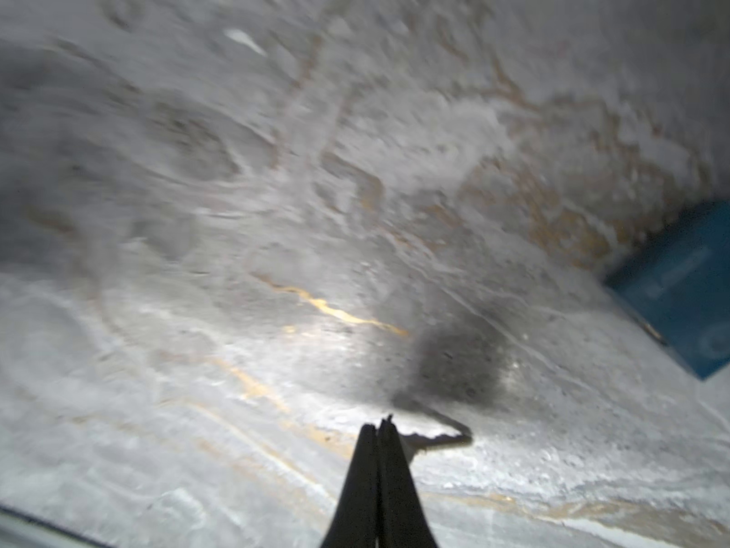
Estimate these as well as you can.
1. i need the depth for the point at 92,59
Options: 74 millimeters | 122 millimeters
122 millimeters
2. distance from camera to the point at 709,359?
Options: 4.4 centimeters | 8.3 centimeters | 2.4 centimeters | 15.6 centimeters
8.3 centimeters
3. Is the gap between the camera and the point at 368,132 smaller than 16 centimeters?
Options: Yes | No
Yes
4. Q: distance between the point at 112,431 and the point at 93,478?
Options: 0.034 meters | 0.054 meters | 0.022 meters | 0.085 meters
0.034 meters
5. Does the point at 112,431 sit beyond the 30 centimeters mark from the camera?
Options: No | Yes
No
